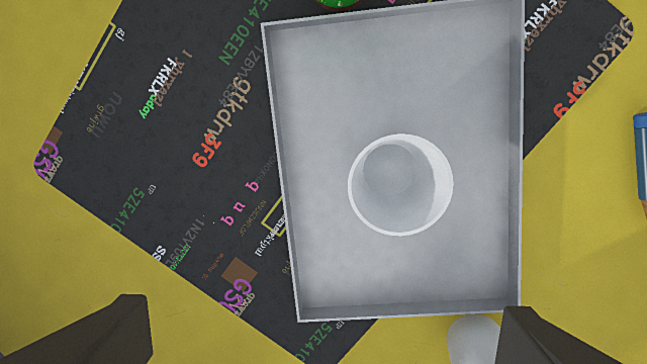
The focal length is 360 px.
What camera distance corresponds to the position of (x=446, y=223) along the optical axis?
37.8cm

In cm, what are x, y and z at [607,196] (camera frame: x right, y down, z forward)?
(28.9, 1.5, 36.5)

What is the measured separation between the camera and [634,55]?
336 millimetres

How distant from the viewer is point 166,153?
0.386 metres

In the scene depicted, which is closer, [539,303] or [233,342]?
[539,303]

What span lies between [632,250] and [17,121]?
0.670 meters

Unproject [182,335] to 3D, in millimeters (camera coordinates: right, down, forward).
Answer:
(-170, 185, 433)

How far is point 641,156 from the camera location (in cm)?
34.3

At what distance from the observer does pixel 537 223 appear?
1.233 ft

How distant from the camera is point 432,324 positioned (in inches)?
16.06

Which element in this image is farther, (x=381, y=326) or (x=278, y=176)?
(x=381, y=326)

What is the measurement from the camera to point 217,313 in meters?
0.424

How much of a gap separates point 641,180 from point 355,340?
336 millimetres

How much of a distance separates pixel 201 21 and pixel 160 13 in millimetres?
42

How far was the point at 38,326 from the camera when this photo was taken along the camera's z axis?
0.445m

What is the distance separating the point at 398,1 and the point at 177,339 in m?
0.449

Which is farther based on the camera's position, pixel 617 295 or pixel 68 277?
pixel 68 277

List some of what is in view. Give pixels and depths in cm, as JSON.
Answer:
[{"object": "cup", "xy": [400, 184], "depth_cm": 36.9}, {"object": "tray", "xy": [401, 89], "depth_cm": 35.3}]
